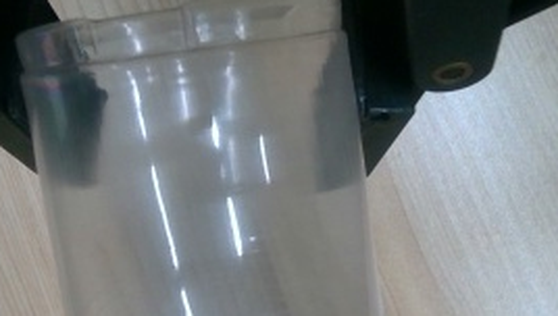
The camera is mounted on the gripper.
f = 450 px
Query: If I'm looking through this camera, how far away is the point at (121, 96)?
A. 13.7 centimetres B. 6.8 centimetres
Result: B
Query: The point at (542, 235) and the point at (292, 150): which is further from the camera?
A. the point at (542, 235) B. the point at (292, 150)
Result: A
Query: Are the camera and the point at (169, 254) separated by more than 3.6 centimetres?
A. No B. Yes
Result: B
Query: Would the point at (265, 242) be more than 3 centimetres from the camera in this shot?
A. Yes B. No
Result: A
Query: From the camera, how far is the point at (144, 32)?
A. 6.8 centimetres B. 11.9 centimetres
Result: A
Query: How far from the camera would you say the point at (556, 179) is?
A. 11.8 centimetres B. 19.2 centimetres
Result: B
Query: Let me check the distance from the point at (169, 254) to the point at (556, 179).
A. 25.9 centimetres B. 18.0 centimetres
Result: B
